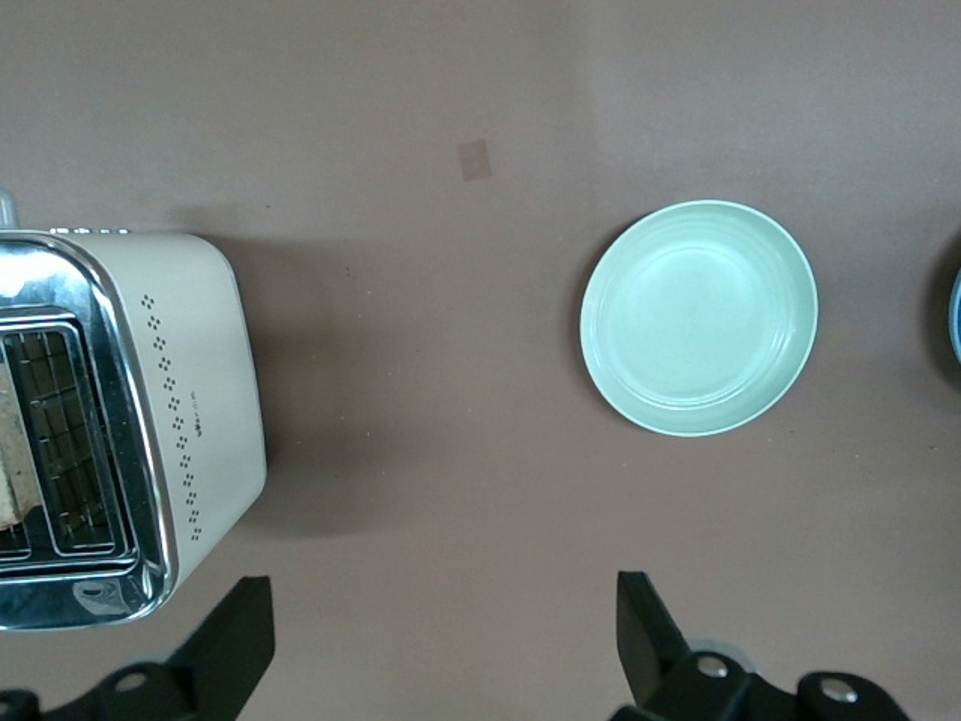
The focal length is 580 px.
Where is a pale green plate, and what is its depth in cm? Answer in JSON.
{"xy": [698, 314], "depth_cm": 49.8}
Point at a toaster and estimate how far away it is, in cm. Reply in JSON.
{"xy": [131, 434], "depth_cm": 33.8}
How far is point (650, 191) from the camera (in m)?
0.481
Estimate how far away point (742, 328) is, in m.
0.500
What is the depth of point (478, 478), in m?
0.538
